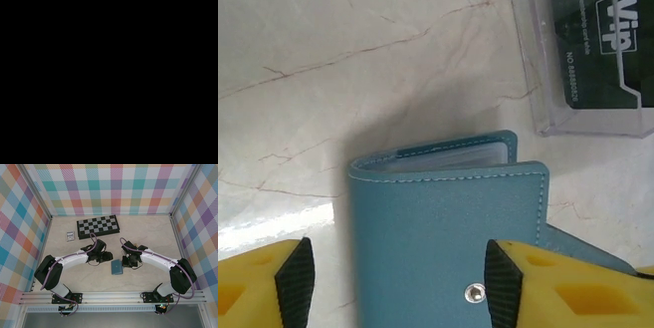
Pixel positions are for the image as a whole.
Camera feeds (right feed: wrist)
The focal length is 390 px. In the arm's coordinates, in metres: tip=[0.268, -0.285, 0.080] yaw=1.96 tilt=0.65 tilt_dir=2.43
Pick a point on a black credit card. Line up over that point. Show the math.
Black credit card: at (626, 12)
Going straight down, the gripper lands at: (303, 185)
Error right in the picture ≈ 0.133 m
Error up in the picture ≈ 0.064 m
Picture right, in the arm's axes = (cos(yaw), sin(yaw)) = (cos(1.96), sin(1.96)) = (-0.379, 0.925)
Picture up, in the arm's axes = (-sin(yaw), cos(yaw)) = (-0.925, -0.379)
Move = error right × picture right + error up × picture up = 0.133 × (-0.379, 0.925) + 0.064 × (-0.925, -0.379) = (-0.110, 0.099) m
Goal = tip + move = (0.268, -0.285) + (-0.110, 0.099) = (0.158, -0.186) m
Length of the move = √((-0.110)² + 0.099²) = 0.148 m
Lined up to begin with (within 0.02 m)? 0.148 ≥ 0.02, so no
